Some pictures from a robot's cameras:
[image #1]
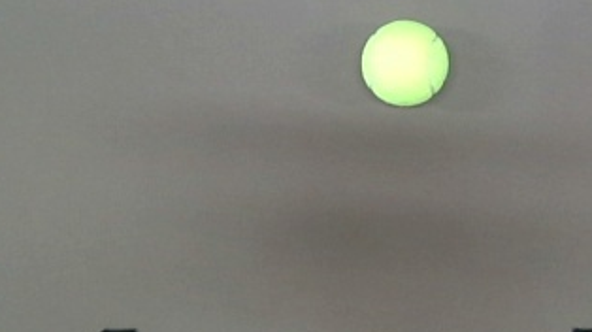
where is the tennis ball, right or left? right
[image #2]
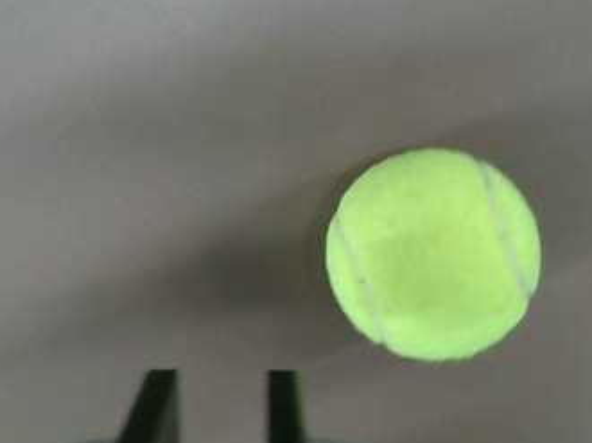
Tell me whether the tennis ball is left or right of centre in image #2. right
